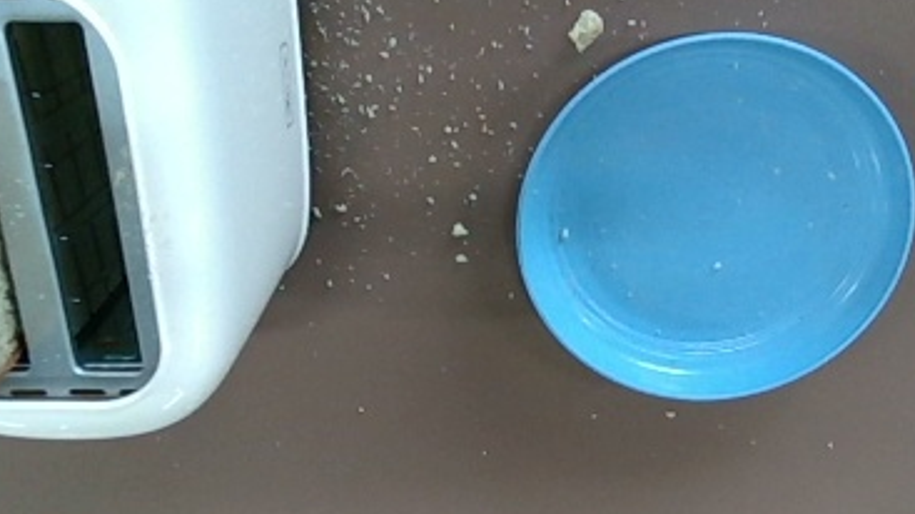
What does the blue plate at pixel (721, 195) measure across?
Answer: 0.196 m.
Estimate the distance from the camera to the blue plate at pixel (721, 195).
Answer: 0.492 m.
